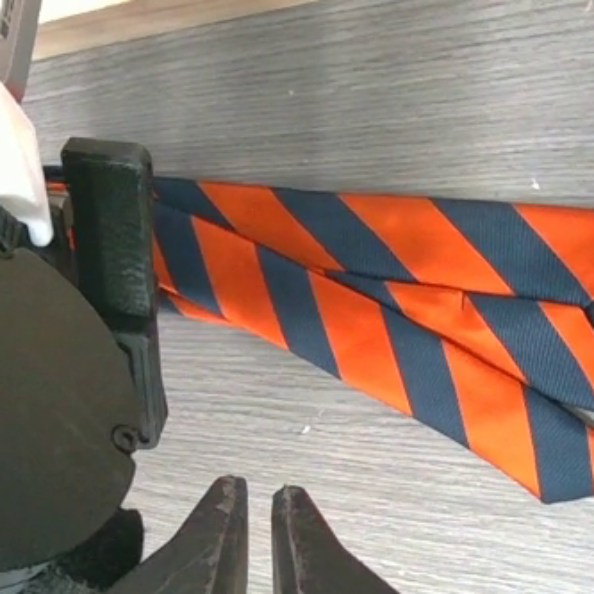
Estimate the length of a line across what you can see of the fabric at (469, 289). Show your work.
Physical size ~ 8.7 cm
Opposite edges: (459, 441), (476, 201)
Size in pixels = sqrt((476 - 459)**2 + (441 - 201)**2) = 241 px
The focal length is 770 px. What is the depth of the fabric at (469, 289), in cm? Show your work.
Distance = focal length * physical size / size in pixels = 770 * 8.7 / 241 = 27.8 cm
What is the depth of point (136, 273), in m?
0.22
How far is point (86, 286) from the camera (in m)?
0.22
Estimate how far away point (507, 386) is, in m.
0.28
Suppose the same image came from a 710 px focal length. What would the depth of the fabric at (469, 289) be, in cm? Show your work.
Distance = focal length * physical size / size in pixels = 710 * 8.7 / 241 = 25.6 cm
